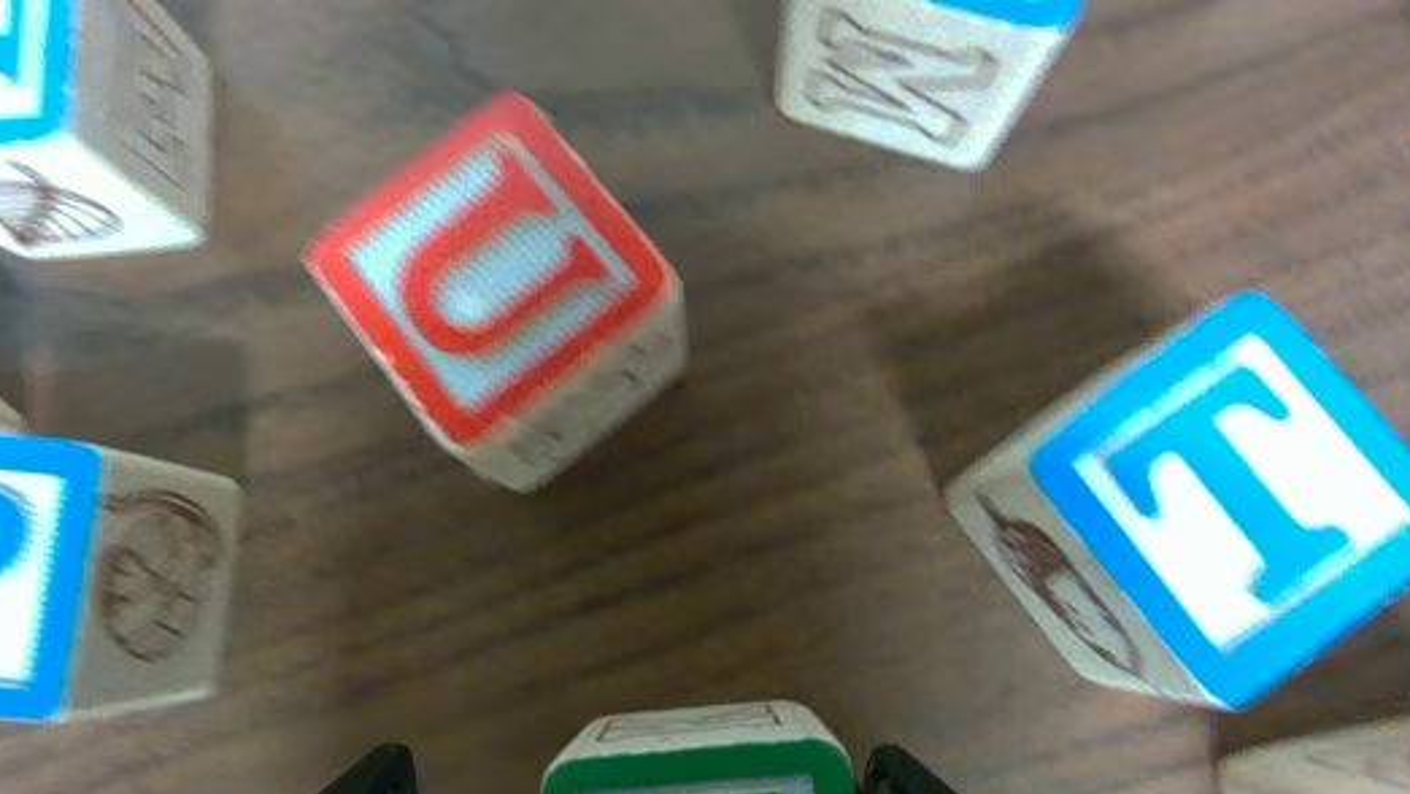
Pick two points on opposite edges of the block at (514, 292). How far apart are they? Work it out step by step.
Actual span ≈ 2.9 cm
Opposite edges: (396, 385), (620, 211)
Span in pixels = √((620 − 396)² + (385 − 211)²) = 284 px
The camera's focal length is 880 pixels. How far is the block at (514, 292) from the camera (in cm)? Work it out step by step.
Distance from the camera = focal length × actual span / span in pixels = 880 × 2.9 / 284 = 9.0 cm
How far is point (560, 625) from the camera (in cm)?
11.4
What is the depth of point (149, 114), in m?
0.113
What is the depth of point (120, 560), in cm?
9.6
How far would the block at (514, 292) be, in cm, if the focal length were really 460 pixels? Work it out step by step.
Distance from the camera = focal length × actual span / span in pixels = 460 × 2.9 / 284 = 4.7 cm
